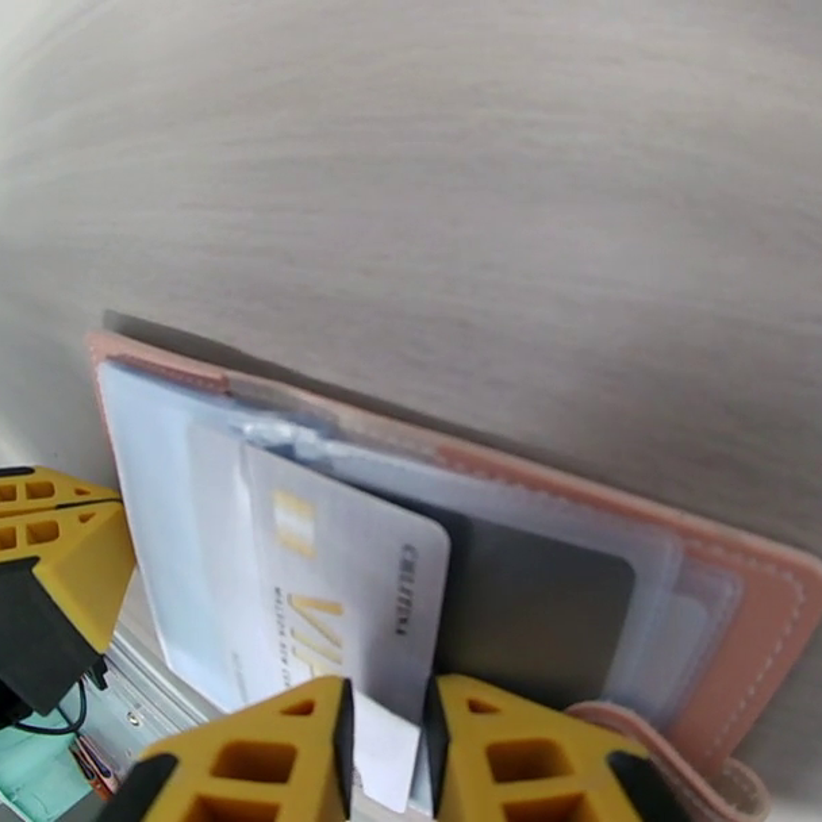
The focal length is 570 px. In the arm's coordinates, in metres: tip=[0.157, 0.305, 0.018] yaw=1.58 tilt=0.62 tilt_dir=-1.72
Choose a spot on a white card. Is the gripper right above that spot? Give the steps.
White card: at (337, 596)
Going straight down, the gripper lands at: (420, 696)
Error right in the image ~ -0.017 m
Error up in the image ~ 0.016 m
Image right, in the arm's axes = (cos(yaw), sin(yaw)) = (cos(1.58), sin(1.58)) = (-0.009, 1.000)
Image up, in the arm's axes = (-sin(yaw), cos(yaw)) = (-1.000, -0.009)
Move = error right * image right + error up * image up = -0.017 * (-0.009, 1.000) + 0.016 * (-1.000, -0.009) = (-0.016, -0.017) m
Goal = tip + move = (0.157, 0.305) + (-0.016, -0.017) = (0.141, 0.288) m
Length of the move = sqrt((-0.016)**2 + (-0.017)**2) = 0.023 m
Lined up (within 0.02 m)? 0.023 >= 0.02, so no
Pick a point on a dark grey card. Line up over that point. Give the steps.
Dark grey card: at (533, 609)
Going straight down, the gripper lands at: (420, 696)
Error right in the image ~ 0.016 m
Error up in the image ~ 0.025 m
Image right, in the arm's axes = (cos(yaw), sin(yaw)) = (cos(1.58), sin(1.58)) = (-0.009, 1.000)
Image up, in the arm's axes = (-sin(yaw), cos(yaw)) = (-1.000, -0.009)
Move = error right * image right + error up * image up = 0.016 * (-0.009, 1.000) + 0.025 * (-1.000, -0.009) = (-0.025, 0.016) m
Goal = tip + move = (0.157, 0.305) + (-0.025, 0.016) = (0.132, 0.321) m
Length of the move = sqrt((-0.025)**2 + 0.016**2) = 0.030 m
Lined up to begin with (within 0.02 m)? 0.030 >= 0.02, so no
